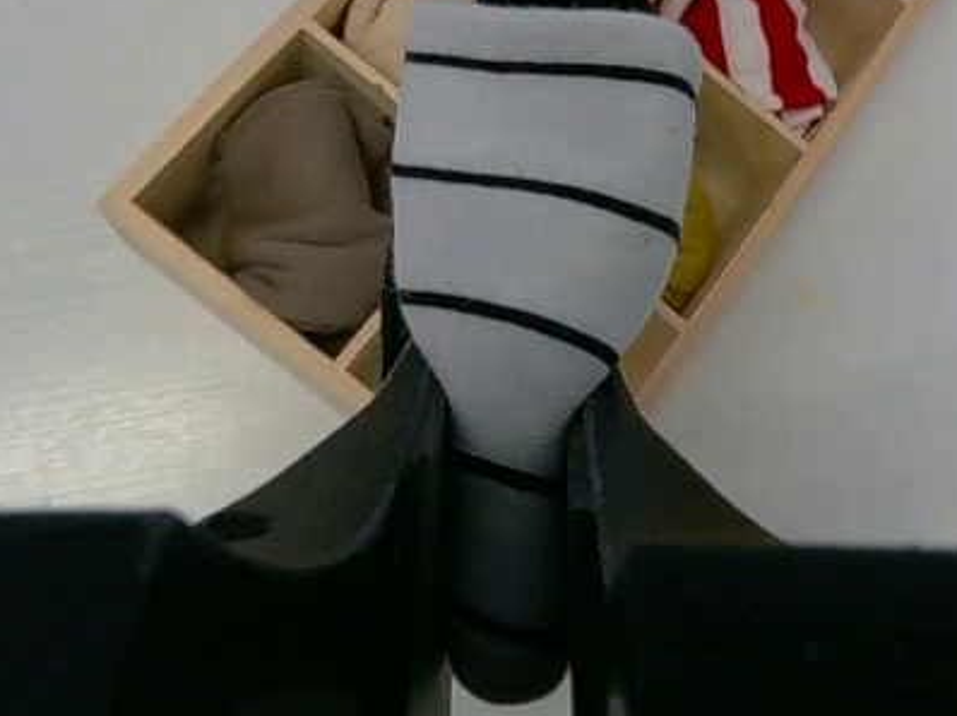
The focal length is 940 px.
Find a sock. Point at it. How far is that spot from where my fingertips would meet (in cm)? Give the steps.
Where the fingertips would meet: pixel (526, 356), depth ≈ 14.9 cm
Sock: pixel (549, 118), depth ≈ 12.0 cm
Ahead = object depth - fingertip depth = 12.0 - 14.9 = -2.9 cm
Right of the fingertips ≈ 0.4 cm
Down from the fingertips ≈ -3.4 cm
Distance = sqrt(ahead^2 + right^2 + down^2) = sqrt((-2.9)^2 + 0.4^2 + (-3.4)^2) = 4.5 cm
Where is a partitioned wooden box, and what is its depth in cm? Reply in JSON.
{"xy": [756, 164], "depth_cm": 33.3}
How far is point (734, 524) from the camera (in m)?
0.078
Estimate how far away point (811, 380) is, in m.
0.351
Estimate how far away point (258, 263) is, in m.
0.268
